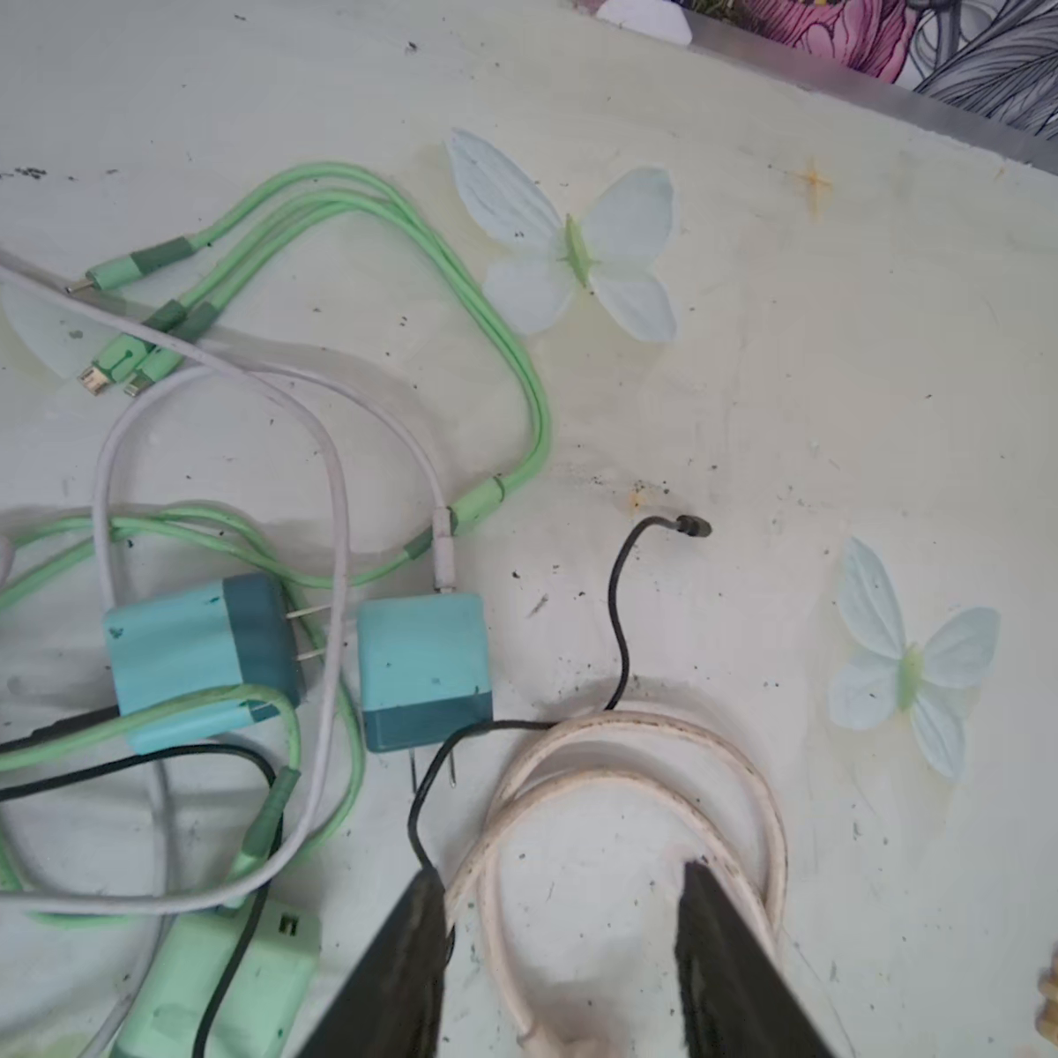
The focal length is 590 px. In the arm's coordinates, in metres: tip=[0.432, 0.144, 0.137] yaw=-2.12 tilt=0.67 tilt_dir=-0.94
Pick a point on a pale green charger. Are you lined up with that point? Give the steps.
Pale green charger: pixel (238, 998)
Spot straight below the gripper: (454, 759)
Error right in the picture ≈ -0.061 m
Error up in the picture ≈ -0.050 m
Picture right, in the arm's axes = (cos(yaw), sin(yaw)) = (cos(-2.12), sin(-2.12)) = (-0.522, -0.853)
Picture up, in the arm's axes = (-sin(yaw), cos(yaw)) = (0.853, -0.522)
Move = error right × picture right + error up × picture up = -0.061 × (-0.522, -0.853) + (-0.050) × (0.853, -0.522) = (-0.011, 0.078) m
Goal = tip + move = (0.432, 0.144) + (-0.011, 0.078) = (0.421, 0.222) m
Length of the move = √((-0.011)² + 0.078²) = 0.079 m
Lined up (within 0.02 m)? 0.079 ≥ 0.02, so no
